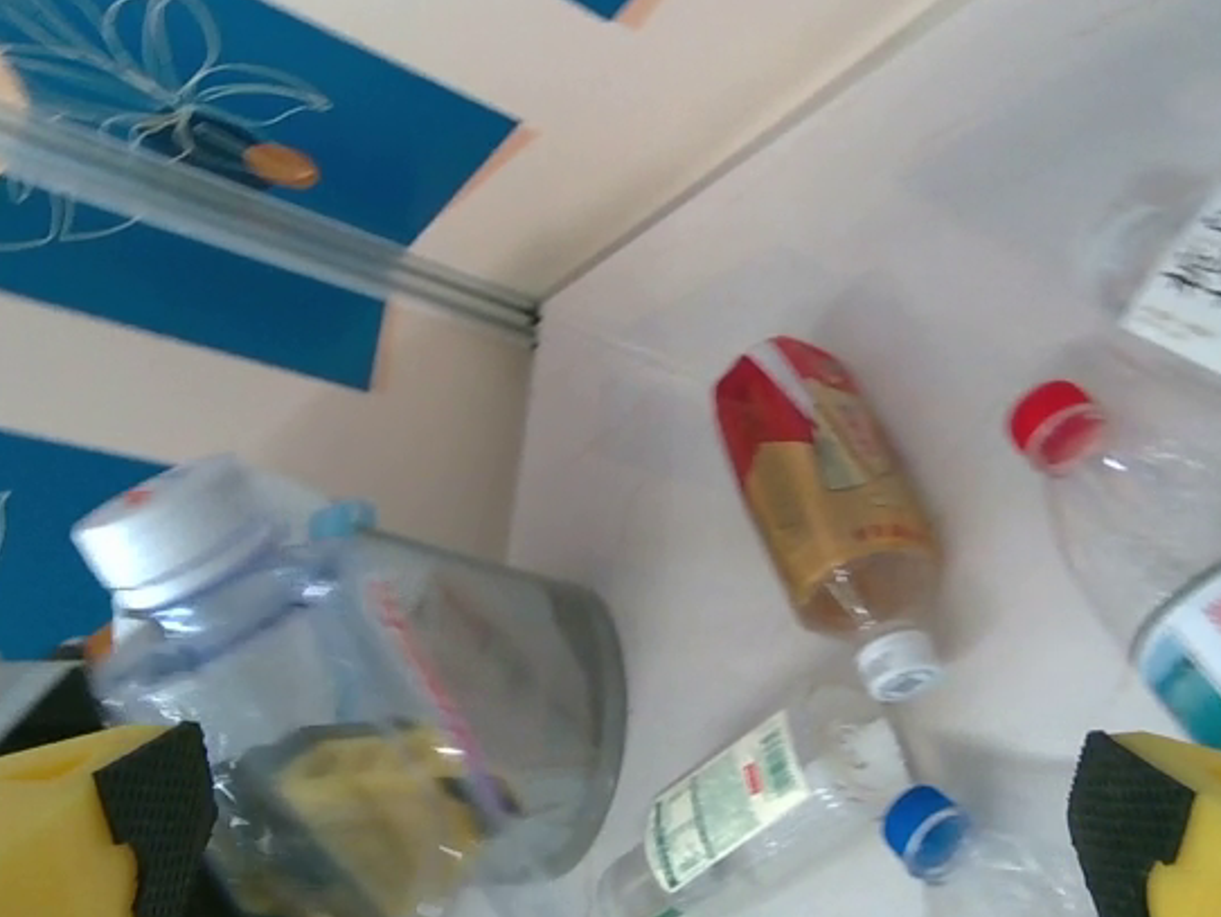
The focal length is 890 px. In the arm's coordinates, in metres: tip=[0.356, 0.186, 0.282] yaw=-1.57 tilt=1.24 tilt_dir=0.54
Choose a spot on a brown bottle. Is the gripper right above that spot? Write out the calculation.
Brown bottle: at (825, 490)
Going straight down, the gripper lands: right of the picture
Gap right in the picture ≈ -0.164 m
Gap up in the picture ≈ 0.151 m
Picture right, in the arm's axes = (cos(yaw), sin(yaw)) = (cos(-1.57), sin(-1.57)) = (0.001, -1.000)
Picture up, in the arm's axes = (-sin(yaw), cos(yaw)) = (1.000, 0.001)
Move = gap right · picture right + gap up · picture up = -0.164 · (0.001, -1.000) + 0.151 · (1.000, 0.001) = (0.151, 0.164) m
Goal = tip + move = (0.356, 0.186) + (0.151, 0.164) = (0.507, 0.350) m
Distance to move = √(0.151² + 0.164²) = 0.223 m
Lined up (within 0.02 m)? 0.223 ≥ 0.02, so no
